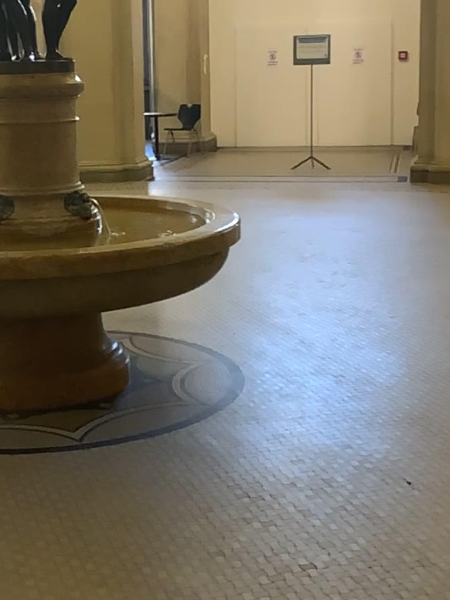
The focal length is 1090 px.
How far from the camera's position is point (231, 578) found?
3320 millimetres

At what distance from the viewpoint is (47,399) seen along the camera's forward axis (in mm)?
4794

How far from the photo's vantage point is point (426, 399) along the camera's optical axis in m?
4.85

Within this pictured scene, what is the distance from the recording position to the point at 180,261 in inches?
183

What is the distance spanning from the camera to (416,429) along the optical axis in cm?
452

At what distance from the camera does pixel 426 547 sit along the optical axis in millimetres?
3522

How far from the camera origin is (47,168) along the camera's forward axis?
487 centimetres

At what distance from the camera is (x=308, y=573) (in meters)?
3.36

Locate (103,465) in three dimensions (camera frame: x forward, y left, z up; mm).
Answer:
(4188, 464, -629)

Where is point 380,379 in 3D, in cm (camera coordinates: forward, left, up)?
(512, -71, -36)

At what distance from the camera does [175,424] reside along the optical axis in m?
4.63
